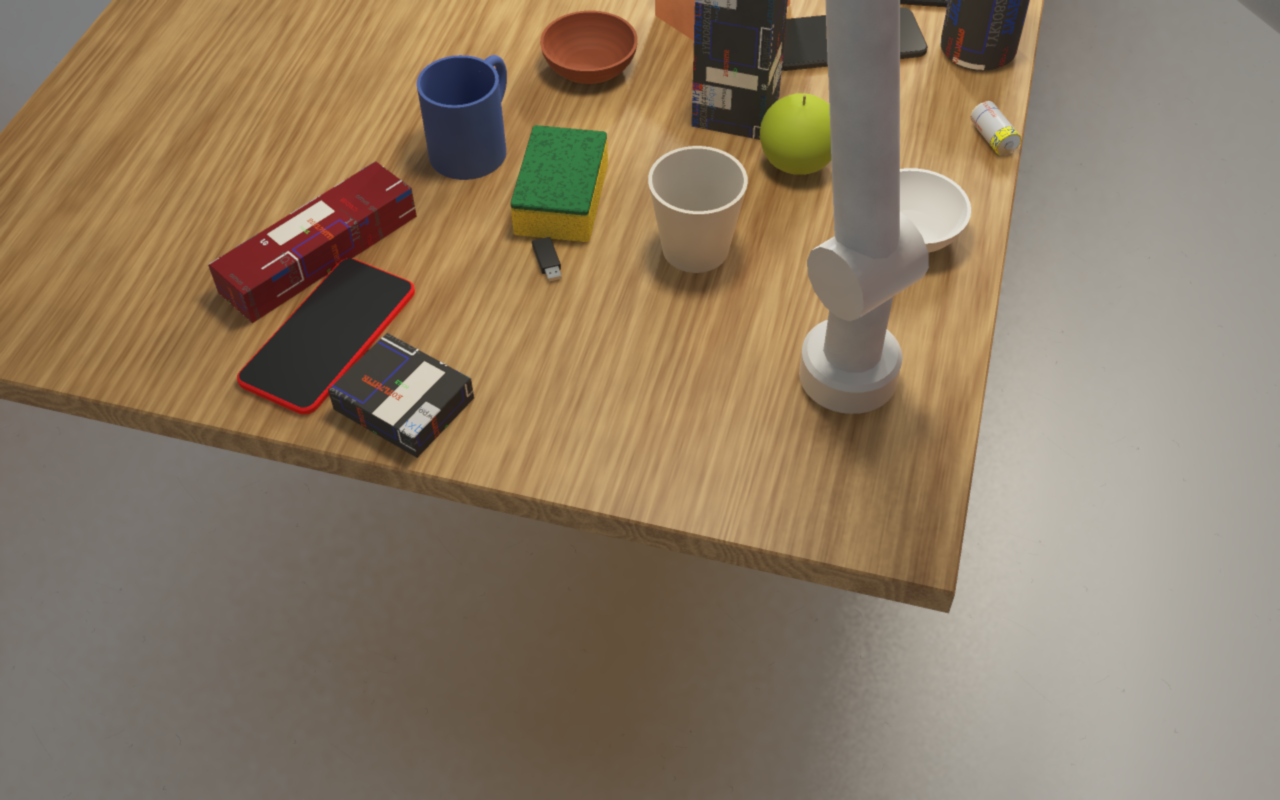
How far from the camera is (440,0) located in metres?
1.45

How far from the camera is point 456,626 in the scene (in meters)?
1.69

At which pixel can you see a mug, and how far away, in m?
[466,127], 1.232 m

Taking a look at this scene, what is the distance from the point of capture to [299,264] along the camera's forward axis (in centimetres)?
117.1

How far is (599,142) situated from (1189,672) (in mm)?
970

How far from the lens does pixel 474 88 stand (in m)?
1.28

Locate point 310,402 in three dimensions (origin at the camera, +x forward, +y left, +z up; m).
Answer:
(1.107, 0.264, -0.002)

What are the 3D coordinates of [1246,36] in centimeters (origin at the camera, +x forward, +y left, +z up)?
(239.5, -105.4, 63.1)

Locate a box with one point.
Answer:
[312,241]

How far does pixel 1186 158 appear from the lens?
2.20 metres

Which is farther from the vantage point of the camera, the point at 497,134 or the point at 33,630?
the point at 33,630

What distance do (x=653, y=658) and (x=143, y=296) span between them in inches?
29.90

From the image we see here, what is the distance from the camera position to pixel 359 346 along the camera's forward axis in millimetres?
1143

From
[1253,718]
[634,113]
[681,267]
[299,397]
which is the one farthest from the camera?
[1253,718]

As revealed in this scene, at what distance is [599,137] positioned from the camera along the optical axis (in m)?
1.26

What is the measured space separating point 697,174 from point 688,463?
27.5 cm

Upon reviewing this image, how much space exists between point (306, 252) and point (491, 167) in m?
0.20

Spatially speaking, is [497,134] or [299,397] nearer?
[299,397]

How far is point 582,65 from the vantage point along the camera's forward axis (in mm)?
1376
